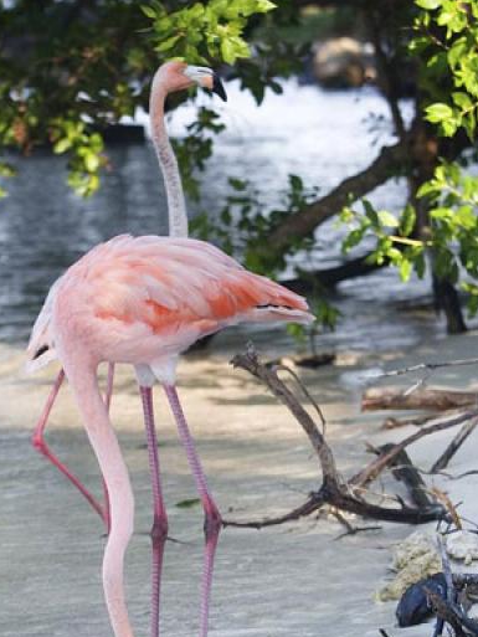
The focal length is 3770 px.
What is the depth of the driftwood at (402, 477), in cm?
1273.0
